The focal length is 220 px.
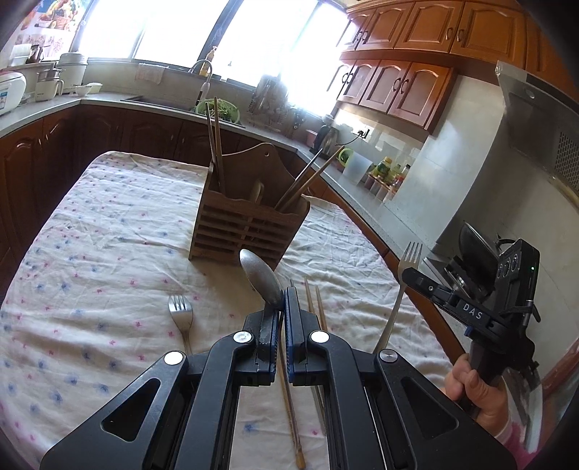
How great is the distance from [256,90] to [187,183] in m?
1.274

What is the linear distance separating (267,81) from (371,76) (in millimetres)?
739

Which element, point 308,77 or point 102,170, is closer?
point 102,170

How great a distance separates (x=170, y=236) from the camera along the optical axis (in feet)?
1.090

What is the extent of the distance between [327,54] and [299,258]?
6.801 feet

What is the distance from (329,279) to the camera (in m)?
0.421

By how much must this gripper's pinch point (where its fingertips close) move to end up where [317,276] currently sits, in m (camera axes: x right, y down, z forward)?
(0.075, 0.039, 0.284)

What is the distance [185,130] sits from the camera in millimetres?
1057

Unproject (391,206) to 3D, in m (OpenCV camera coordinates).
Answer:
(0.569, -0.153, 1.018)

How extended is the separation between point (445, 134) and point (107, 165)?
1.277 m

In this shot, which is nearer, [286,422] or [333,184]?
[286,422]

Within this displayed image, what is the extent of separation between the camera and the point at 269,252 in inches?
13.37

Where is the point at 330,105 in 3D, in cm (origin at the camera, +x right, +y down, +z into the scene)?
(50.4, -126.8, 183.7)

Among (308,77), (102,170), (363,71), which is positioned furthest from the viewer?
(308,77)

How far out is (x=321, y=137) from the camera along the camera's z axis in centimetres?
135.8

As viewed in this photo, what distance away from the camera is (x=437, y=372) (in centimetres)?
29.9

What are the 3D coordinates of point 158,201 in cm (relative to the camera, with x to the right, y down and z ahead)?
(-23.5, -7.1, 39.0)

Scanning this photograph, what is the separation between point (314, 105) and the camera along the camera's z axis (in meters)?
1.806

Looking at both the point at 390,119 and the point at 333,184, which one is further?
the point at 390,119

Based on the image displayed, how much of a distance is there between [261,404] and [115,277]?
0.750ft

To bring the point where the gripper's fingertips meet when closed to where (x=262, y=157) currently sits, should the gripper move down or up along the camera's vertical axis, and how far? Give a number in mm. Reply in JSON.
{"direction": "up", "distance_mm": 151}

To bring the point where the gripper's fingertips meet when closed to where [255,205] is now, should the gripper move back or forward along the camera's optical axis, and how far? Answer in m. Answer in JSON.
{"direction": "forward", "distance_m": 0.154}

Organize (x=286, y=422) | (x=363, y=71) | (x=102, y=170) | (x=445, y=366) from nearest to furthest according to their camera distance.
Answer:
(x=286, y=422), (x=445, y=366), (x=102, y=170), (x=363, y=71)

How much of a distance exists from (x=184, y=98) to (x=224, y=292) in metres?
1.635

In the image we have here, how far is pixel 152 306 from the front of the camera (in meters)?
0.224

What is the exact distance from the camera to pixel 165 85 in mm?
1217

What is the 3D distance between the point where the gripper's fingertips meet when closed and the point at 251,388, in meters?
0.146
